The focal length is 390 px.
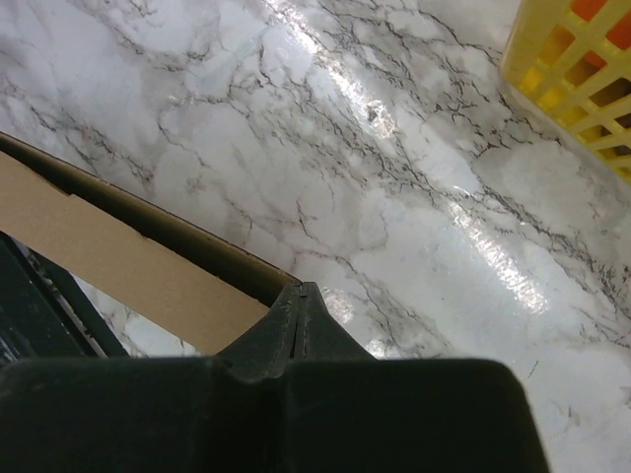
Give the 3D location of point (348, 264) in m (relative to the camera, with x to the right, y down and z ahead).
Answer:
(0.022, 0.019, 0.277)

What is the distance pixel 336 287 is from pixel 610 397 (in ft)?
0.635

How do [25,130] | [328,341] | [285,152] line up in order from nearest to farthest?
1. [328,341]
2. [285,152]
3. [25,130]

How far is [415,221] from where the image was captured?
26.4cm

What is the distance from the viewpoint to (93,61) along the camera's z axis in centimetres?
30.1

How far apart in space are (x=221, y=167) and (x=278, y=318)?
209mm

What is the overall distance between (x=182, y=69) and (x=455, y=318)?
10.53 inches

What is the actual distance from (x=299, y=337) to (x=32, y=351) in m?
0.369

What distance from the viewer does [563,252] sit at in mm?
247

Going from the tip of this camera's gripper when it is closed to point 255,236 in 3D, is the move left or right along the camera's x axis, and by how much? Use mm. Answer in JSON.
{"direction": "left", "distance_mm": 40}

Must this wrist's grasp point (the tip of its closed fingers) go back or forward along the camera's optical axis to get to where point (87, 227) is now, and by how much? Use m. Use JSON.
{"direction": "forward", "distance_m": 0.020}

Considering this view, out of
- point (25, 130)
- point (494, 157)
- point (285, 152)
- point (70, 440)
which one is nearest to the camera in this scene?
point (70, 440)

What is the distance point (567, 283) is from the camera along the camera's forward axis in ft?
0.815

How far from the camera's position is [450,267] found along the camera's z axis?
0.862ft

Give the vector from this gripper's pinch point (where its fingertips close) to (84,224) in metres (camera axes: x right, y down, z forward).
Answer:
(-0.097, -0.026, 0.020)

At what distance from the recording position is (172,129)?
29.4 centimetres

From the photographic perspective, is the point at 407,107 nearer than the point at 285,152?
Yes

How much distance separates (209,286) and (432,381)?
0.467 ft

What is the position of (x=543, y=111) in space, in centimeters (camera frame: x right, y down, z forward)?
(13.7, -7.7, 23.2)

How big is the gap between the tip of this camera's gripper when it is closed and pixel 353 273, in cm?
13.2

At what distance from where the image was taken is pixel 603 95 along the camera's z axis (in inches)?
6.41

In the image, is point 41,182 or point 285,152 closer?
point 41,182

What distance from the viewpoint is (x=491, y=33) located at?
0.791 feet

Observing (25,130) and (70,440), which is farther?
(25,130)

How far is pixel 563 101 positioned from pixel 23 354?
1.497 feet

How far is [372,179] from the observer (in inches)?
10.51

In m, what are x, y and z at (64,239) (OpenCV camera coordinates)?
(-0.112, 0.001, 0.169)
